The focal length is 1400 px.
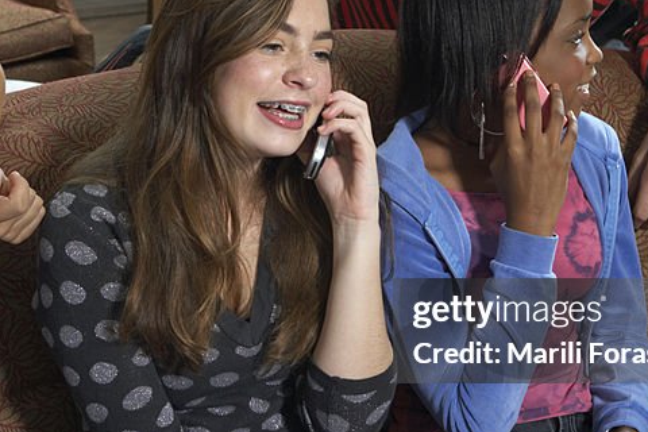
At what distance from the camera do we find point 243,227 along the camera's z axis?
5.17 feet

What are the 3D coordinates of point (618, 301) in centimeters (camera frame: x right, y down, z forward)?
(38, 11, 181)

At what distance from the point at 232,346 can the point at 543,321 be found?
0.37 meters

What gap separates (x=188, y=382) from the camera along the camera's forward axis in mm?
1518

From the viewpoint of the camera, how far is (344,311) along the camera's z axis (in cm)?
150

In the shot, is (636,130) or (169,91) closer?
(169,91)

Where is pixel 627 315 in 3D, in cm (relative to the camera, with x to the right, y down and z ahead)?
(39, 13, 182)

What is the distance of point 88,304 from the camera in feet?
4.77

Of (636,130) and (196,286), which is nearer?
(196,286)

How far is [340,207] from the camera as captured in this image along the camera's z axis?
152 centimetres

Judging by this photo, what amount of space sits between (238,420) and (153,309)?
0.60 ft

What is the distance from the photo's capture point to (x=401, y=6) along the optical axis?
1771mm

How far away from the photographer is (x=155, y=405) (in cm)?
146

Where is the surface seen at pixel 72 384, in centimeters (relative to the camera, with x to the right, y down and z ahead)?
(-27, 18, 147)

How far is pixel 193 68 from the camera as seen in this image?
152cm

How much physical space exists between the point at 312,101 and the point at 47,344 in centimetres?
39

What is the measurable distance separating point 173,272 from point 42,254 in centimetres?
14

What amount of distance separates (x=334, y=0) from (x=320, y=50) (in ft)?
0.28

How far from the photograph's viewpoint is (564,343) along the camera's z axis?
5.73 ft

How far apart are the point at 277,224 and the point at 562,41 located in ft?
1.39

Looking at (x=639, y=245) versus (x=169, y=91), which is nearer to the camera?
(x=169, y=91)
